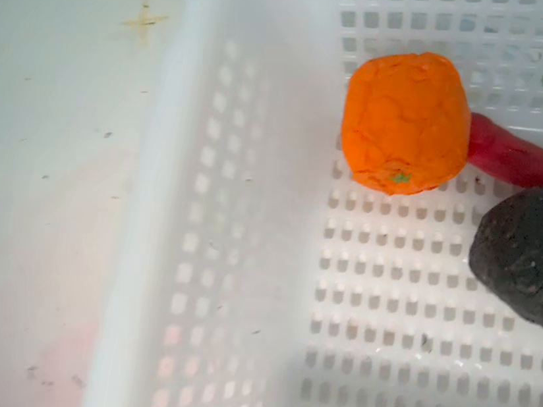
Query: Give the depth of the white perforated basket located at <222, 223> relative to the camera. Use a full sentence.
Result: Measured from the camera, the white perforated basket located at <222, 223> is 18.1 centimetres away.
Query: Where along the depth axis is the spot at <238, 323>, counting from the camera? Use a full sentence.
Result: From where the picture was taken, the spot at <238, 323> is about 19.4 centimetres away.
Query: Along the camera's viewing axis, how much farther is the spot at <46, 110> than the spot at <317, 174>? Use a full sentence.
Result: The camera's distance to the spot at <46, 110> is greater than its distance to the spot at <317, 174> by 6.8 centimetres.
